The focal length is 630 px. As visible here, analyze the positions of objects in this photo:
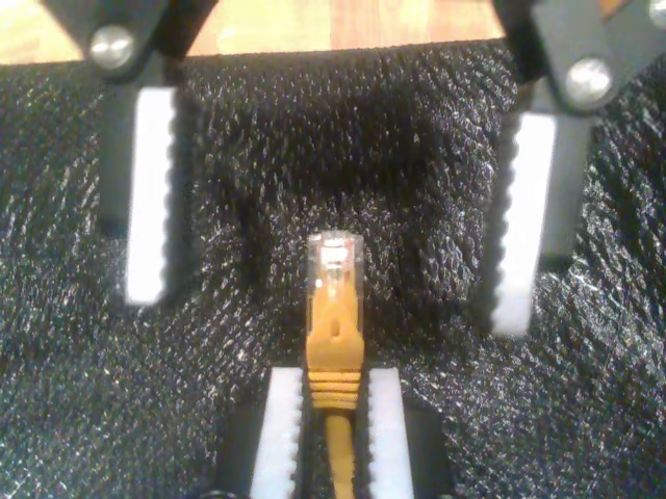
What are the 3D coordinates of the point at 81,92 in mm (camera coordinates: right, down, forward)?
(-183, -110, 451)

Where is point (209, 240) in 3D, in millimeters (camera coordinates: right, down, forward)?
(-86, -4, 415)

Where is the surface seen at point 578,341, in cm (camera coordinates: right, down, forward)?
(14.4, 5.7, 38.8)

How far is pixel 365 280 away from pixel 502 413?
0.374ft

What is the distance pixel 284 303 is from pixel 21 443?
17.7cm

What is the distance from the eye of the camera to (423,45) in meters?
0.460

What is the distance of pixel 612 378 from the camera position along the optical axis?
38.1cm

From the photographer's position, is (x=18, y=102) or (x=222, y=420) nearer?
(x=222, y=420)

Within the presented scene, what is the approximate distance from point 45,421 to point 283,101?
0.840 feet

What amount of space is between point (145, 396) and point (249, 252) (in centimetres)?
10.9

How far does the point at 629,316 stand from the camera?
39.2 centimetres

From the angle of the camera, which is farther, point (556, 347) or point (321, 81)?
point (321, 81)

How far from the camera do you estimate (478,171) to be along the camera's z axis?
1.390ft

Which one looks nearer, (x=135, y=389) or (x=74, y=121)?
(x=135, y=389)

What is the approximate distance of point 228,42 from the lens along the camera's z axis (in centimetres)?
59.3

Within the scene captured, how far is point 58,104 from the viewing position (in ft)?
1.470

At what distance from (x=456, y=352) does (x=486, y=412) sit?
38 millimetres

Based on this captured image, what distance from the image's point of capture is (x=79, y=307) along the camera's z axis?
0.405 m

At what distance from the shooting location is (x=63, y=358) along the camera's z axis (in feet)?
1.299

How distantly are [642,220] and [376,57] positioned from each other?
0.693 feet

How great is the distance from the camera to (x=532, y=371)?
0.383 m
